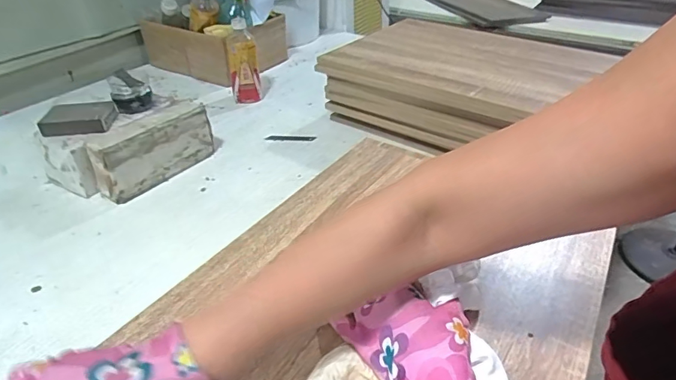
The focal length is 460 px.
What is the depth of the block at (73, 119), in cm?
76.7
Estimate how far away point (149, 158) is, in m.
0.766
